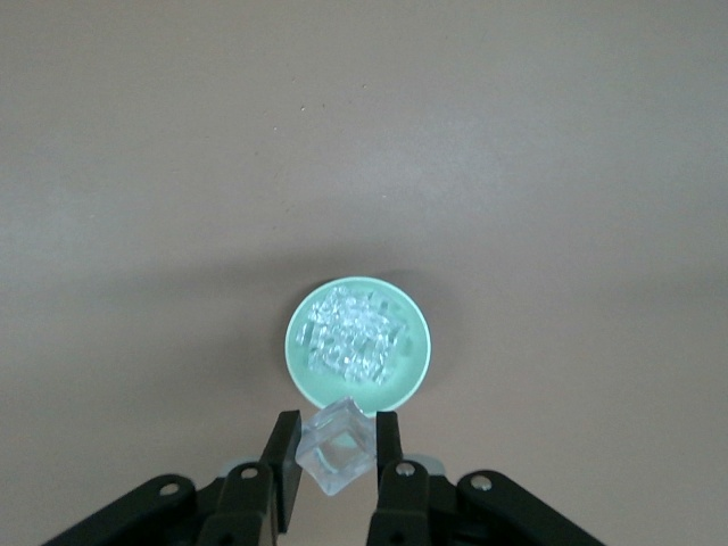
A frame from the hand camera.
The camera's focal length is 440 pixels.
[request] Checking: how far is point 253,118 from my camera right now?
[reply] about 42.9 cm
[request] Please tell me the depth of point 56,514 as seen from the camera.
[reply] about 48.1 cm
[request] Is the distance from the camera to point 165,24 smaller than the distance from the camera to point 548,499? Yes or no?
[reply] yes
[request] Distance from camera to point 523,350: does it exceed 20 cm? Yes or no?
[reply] yes
